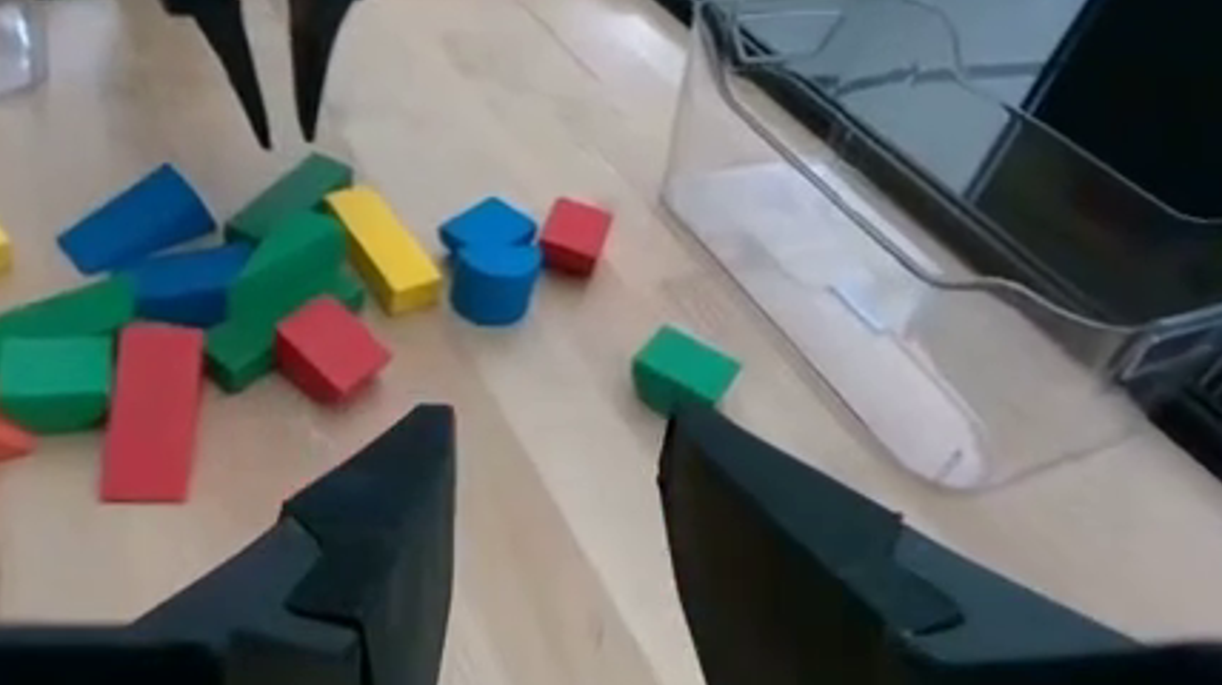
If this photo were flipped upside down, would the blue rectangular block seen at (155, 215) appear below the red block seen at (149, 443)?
yes
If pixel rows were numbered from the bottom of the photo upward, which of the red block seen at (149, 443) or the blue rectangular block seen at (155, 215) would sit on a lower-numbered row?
the red block
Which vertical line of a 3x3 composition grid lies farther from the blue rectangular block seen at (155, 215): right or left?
right
